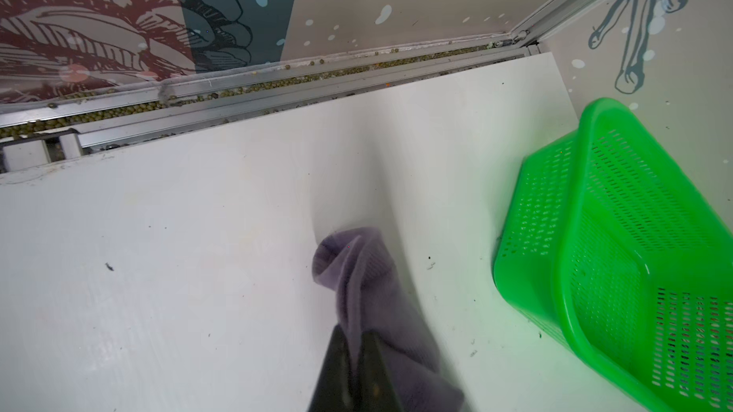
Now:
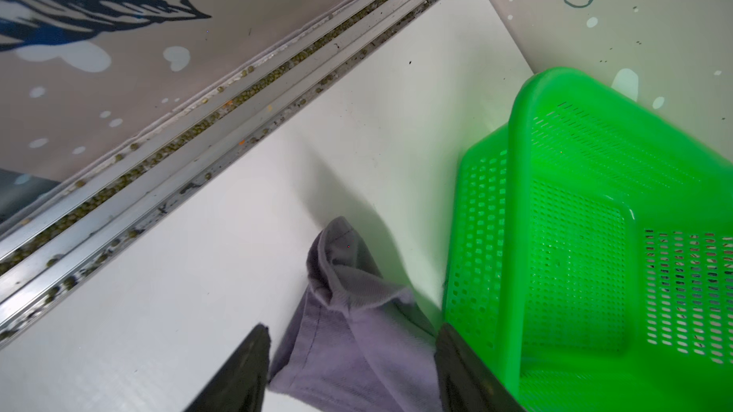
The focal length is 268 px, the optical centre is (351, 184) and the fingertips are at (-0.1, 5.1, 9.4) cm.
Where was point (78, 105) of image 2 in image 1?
[339, 11]
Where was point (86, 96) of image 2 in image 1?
[345, 9]
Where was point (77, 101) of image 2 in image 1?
[341, 8]
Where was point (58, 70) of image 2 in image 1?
out of view
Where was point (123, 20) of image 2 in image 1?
out of view
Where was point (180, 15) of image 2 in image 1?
out of view
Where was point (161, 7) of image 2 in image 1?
out of view
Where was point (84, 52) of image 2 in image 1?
out of view
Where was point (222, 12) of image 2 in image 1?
[419, 1]
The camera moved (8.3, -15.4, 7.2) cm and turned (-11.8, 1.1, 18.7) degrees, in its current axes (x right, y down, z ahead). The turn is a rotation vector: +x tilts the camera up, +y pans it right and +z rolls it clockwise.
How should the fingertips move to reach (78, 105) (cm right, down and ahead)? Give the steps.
Match in image 1: (339, 11)
Lens distortion: small
Without the rotation = (339, 11) rotated by (11.8, -1.1, -18.7) degrees = (257, -63)
Disparity in x = 257 - 78 = 179 px
Pixels from centre = 257 - 351 = -94 px
Depth = (focal length · move right - pixels from centre · move ahead) / disparity = (268 · 8.3 - (-94) · 7.2) / 179 = (2224.4 - (-676.8)) / 179 = 2901.2 / 179 = 16.2 cm
Right of the camera ≈ -16.6 cm
Down from the camera ≈ -4.5 cm
From the fingertips = (right, down, depth) - fingertips = (-16.6, -4.5, 16.2) - (-0.1, 5.1, 9.4) = (-16.5, -9.6, 6.8) cm
Between the fingers? no
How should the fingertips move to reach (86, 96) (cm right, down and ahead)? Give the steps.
Match in image 1: (345, 9)
Lens distortion: small
Without the rotation = (345, 9) rotated by (11.8, -1.1, -18.7) degrees = (262, -68)
Disparity in x = 262 - 86 = 176 px
Pixels from centre = 262 - 351 = -89 px
Depth = (focal length · move right - pixels from centre · move ahead) / disparity = (268 · 8.3 - (-89) · 7.2) / 176 = (2224.4 - (-640.8)) / 176 = 2865.2 / 176 = 16.3 cm
Right of the camera ≈ -16.2 cm
Down from the camera ≈ -4.9 cm
From the fingertips = (right, down, depth) - fingertips = (-16.2, -4.9, 16.3) - (-0.1, 5.1, 9.4) = (-16.1, -10.0, 6.9) cm
Between the fingers? no
